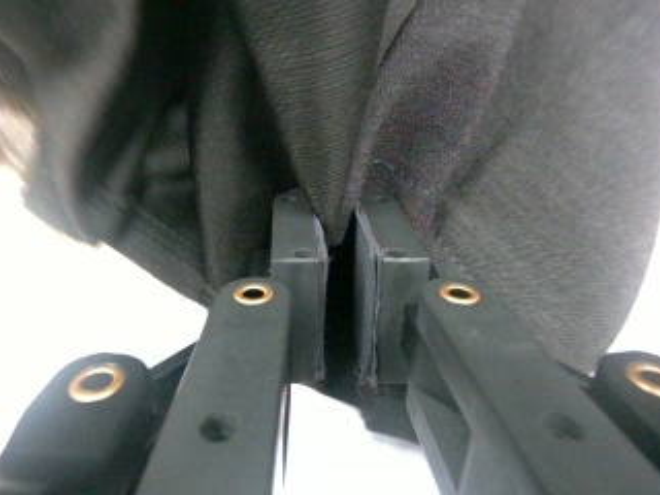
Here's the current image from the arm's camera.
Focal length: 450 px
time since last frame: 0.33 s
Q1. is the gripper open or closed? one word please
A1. closed

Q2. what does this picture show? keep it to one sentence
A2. a gripper with two dark jaws is up against some dark, folded fabric, with a bright white background behind it.

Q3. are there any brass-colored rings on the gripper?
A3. yes, there are brass-colored rings on the gripper.

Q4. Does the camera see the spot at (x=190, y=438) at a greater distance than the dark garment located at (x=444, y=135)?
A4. no

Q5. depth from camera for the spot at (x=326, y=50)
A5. roughly 8.9 cm

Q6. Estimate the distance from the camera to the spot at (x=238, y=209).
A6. roughly 10.7 cm

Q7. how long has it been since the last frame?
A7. 0.33 seconds

